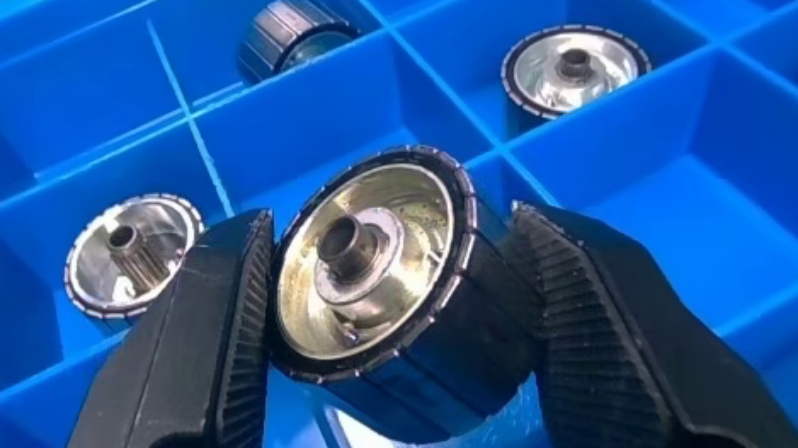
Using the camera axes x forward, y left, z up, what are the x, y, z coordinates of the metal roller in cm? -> [7.8, -1.0, -1.9]
